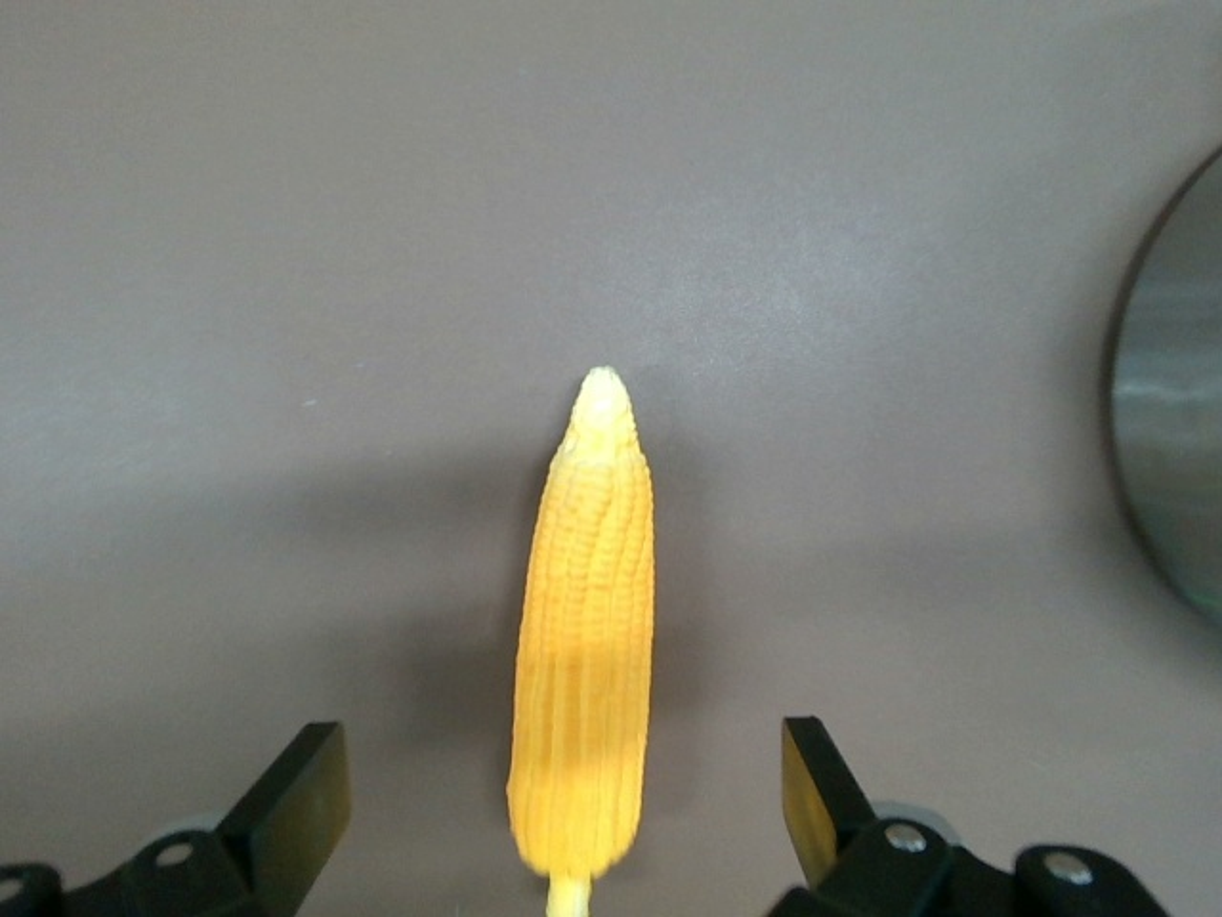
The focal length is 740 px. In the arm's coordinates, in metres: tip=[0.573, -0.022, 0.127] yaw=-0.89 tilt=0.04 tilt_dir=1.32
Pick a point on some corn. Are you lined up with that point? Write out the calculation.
Corn: at (587, 616)
Spot straight below the gripper: (586, 619)
Error right in the picture ≈ 0.001 m
Error up in the picture ≈ 0.001 m
Picture right, in the arm's axes = (cos(yaw), sin(yaw)) = (cos(-0.89), sin(-0.89)) = (0.629, -0.777)
Picture up, in the arm's axes = (-sin(yaw), cos(yaw)) = (0.777, 0.629)
Move = error right * picture right + error up * picture up = 0.001 * (0.629, -0.777) + 0.001 * (0.777, 0.629) = (0.001, 0.000) m
Goal = tip + move = (0.573, -0.022) + (0.001, 0.000) = (0.574, -0.022) m
Distance to move = sqrt(0.001^2 + 0.000^2) = 0.001 m
Lined up (within 0.02 m)? 0.001 < 0.02, so yes
